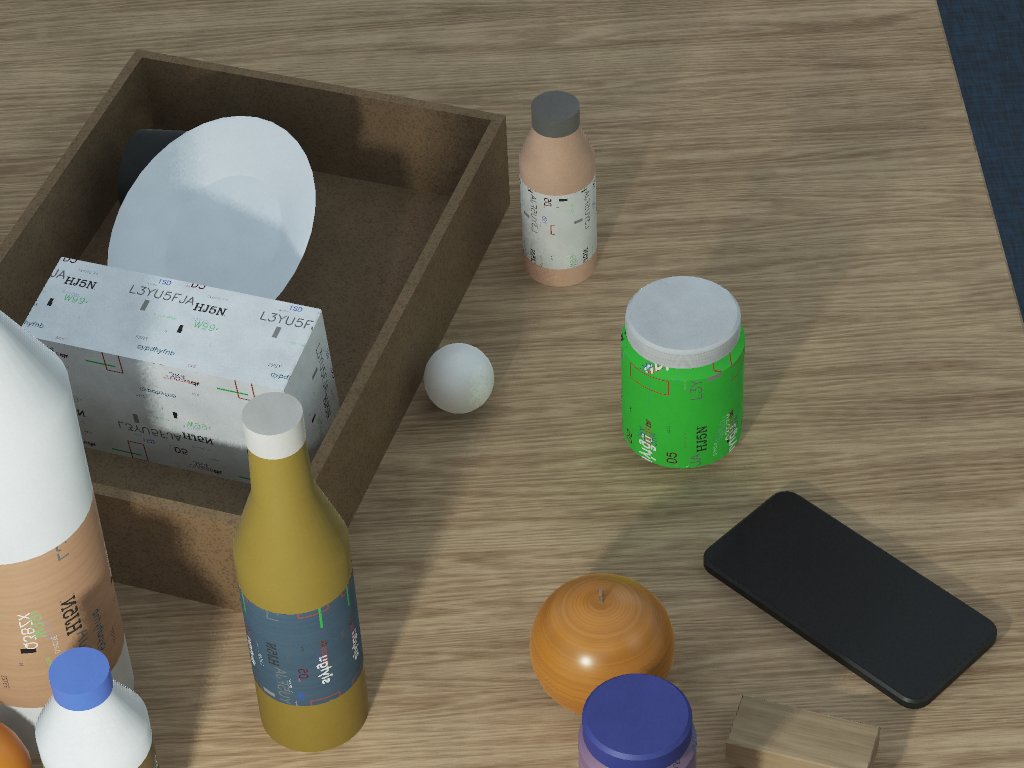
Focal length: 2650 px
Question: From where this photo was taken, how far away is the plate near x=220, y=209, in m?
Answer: 1.66

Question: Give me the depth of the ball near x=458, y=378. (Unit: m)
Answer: 1.59

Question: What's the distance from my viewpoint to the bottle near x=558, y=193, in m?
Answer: 1.64

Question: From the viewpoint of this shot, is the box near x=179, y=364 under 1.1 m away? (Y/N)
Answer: N

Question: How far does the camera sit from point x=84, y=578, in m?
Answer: 1.37

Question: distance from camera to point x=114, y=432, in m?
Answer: 1.58

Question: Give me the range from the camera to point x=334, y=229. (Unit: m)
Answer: 1.74

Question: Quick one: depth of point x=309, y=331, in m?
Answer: 1.52

